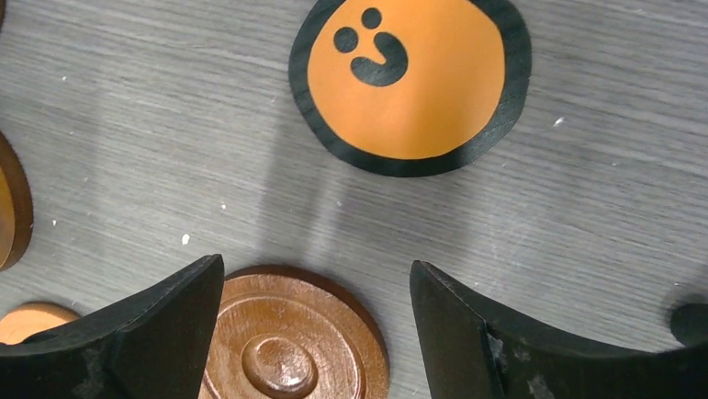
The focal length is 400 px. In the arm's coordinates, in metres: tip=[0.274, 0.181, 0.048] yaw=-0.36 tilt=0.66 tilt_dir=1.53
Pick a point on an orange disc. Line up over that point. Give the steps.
Orange disc: at (33, 317)
Where the gripper would land: (333, 238)
Error right in the picture ≈ -0.180 m
Error up in the picture ≈ -0.061 m
Picture right, in the arm's axes = (cos(yaw), sin(yaw)) = (cos(-0.36), sin(-0.36)) = (0.936, -0.352)
Picture up, in the arm's axes = (-sin(yaw), cos(yaw)) = (0.352, 0.936)
Move = error right × picture right + error up × picture up = -0.180 × (0.936, -0.352) + (-0.061) × (0.352, 0.936) = (-0.190, 0.006) m
Target = tip + move = (0.274, 0.181) + (-0.190, 0.006) = (0.084, 0.187) m
Distance to move = √((-0.190)² + 0.006²) = 0.190 m
Lined up before the move (within 0.02 m)? 0.190 ≥ 0.02, so no
